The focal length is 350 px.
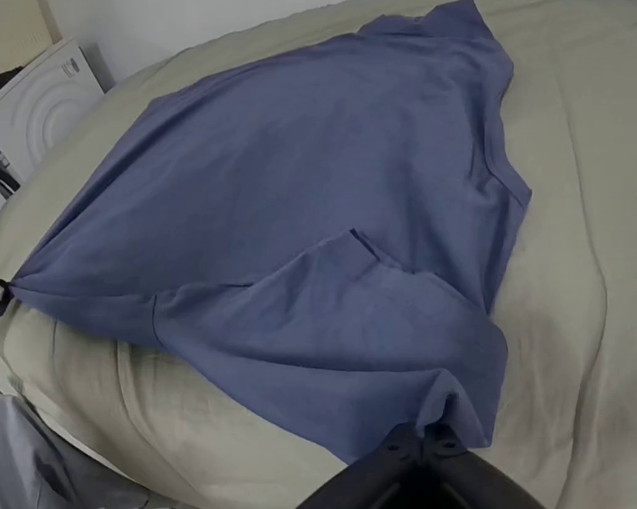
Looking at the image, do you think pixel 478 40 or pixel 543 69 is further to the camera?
pixel 478 40

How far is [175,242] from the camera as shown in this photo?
0.300 metres

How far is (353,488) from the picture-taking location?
0.230 ft

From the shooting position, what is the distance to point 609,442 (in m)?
0.107

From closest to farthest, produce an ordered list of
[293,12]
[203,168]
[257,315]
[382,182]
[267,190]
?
[257,315] → [382,182] → [267,190] → [203,168] → [293,12]

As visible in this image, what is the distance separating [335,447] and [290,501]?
0.167ft

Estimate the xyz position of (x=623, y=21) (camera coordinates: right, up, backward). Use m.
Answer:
(0.497, 0.450, -0.368)

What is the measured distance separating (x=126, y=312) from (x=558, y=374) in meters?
0.301

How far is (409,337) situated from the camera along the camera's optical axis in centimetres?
16.9

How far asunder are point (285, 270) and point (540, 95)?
30.1 centimetres

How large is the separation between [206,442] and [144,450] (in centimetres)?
6.6

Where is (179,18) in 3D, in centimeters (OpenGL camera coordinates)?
(-62.8, 92.6, -117.1)

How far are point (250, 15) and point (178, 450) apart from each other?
1346 mm

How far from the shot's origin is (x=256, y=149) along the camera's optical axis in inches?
13.48

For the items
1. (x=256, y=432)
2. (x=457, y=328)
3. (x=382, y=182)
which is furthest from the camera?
(x=382, y=182)

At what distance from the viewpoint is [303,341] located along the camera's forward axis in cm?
19.5

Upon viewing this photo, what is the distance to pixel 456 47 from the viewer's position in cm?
36.8

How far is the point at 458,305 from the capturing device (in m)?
0.169

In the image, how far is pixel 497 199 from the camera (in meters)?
0.213

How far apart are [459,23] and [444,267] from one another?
40.2 centimetres

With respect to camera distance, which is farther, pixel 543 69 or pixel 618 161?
pixel 543 69

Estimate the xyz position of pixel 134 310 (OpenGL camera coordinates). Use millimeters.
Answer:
(-148, -40, -257)

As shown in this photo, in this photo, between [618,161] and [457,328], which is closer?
[457,328]
